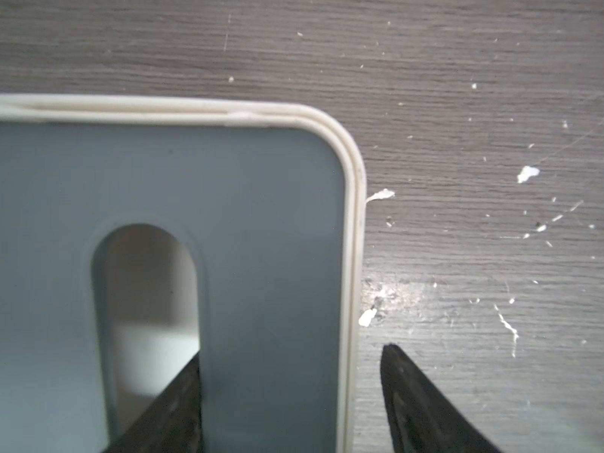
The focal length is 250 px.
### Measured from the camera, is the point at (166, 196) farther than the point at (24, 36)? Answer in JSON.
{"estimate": false}

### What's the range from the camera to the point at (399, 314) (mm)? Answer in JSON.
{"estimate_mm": 136}

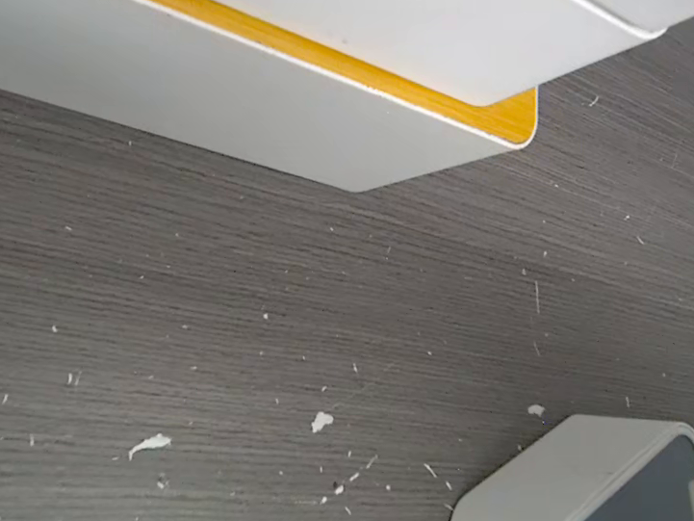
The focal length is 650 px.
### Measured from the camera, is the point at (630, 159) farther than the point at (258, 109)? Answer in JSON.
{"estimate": true}

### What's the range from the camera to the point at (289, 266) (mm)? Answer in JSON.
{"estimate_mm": 280}

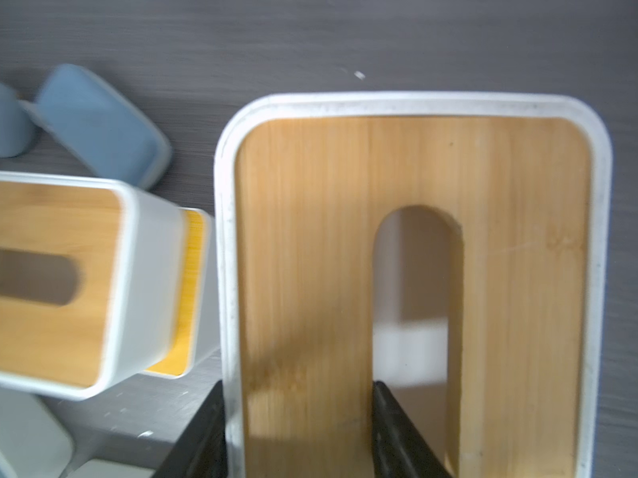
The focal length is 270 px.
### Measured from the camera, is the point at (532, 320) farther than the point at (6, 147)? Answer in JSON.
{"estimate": false}

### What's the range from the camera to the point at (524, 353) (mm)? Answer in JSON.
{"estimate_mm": 83}

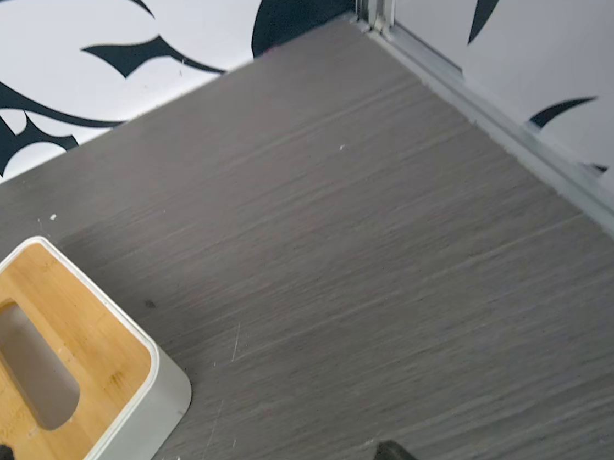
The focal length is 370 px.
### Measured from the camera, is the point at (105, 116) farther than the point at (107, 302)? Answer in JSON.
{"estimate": true}

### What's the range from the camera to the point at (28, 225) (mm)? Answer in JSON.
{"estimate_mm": 359}

